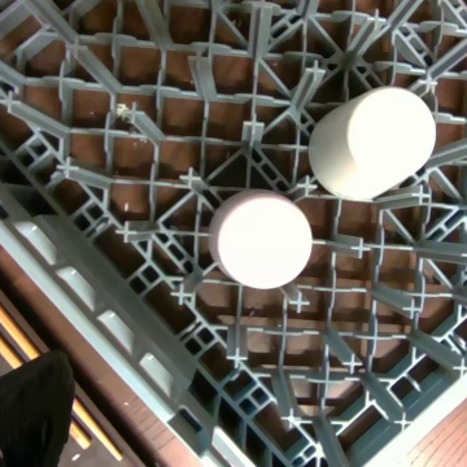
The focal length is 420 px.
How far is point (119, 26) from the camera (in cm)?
33.6
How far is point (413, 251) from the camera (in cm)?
35.0
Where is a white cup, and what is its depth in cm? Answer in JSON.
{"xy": [372, 136], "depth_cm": 25.8}
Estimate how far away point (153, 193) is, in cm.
33.6
